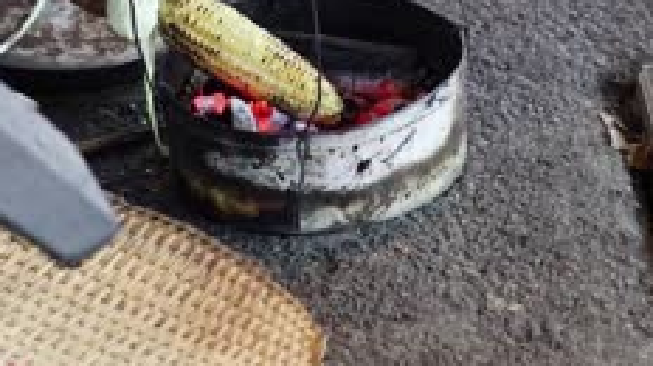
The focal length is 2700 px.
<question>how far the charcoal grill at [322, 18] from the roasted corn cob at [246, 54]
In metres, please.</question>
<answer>0.19 m</answer>
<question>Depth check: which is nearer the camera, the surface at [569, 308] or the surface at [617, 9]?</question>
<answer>the surface at [569, 308]</answer>
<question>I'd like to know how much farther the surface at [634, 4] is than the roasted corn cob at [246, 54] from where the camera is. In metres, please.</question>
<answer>0.36 m</answer>
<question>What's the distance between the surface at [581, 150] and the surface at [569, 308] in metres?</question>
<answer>0.21 m</answer>
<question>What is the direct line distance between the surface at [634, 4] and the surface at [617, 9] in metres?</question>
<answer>0.02 m</answer>
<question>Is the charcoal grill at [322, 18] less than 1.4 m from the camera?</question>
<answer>no</answer>
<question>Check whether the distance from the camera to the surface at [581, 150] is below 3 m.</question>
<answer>yes</answer>
